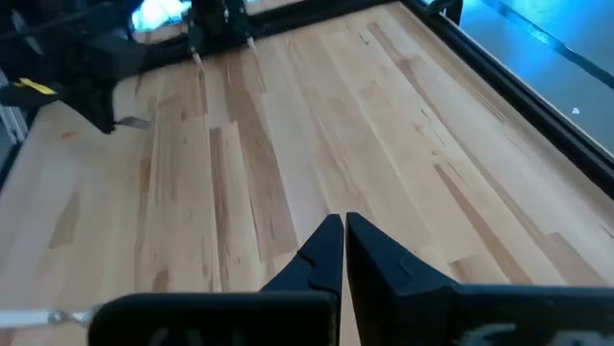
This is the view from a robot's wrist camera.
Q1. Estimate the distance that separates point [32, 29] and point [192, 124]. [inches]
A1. 8.2 in

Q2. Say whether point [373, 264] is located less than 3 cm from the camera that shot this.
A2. nope

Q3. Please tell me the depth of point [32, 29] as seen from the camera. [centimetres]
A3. 31.6 cm

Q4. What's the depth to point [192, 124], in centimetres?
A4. 48.4 cm

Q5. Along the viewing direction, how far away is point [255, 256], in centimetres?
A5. 33.4 cm

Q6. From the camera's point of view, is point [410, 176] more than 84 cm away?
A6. nope

